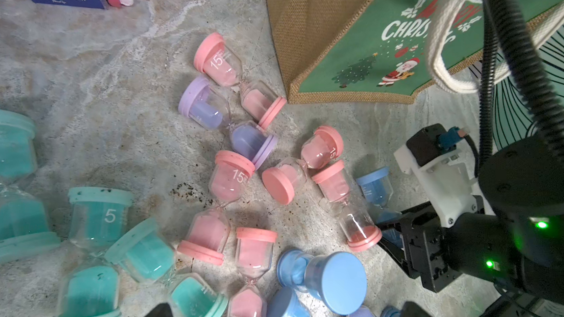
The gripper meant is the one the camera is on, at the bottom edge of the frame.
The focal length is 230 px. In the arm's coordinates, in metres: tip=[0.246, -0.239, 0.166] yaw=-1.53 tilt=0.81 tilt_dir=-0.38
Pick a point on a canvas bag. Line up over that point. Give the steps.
Canvas bag: at (349, 23)
Where the gripper would land: (224, 270)
Offset right in the image ≈ 0.071 m
Offset up in the image ≈ 0.194 m
Image right, in the arm's axes = (cos(yaw), sin(yaw)) = (cos(-1.53), sin(-1.53)) = (0.041, -0.999)
Image up, in the arm's axes = (-sin(yaw), cos(yaw)) = (0.999, 0.041)
Move = offset right * image right + offset up * image up = 0.071 * (0.041, -0.999) + 0.194 * (0.999, 0.041) = (0.197, -0.063) m
Goal = tip + move = (0.246, -0.239) + (0.197, -0.063) = (0.443, -0.302) m
Distance to move = sqrt(0.197^2 + (-0.063)^2) = 0.207 m
Lined up before moving (within 0.02 m)? 0.207 >= 0.02, so no
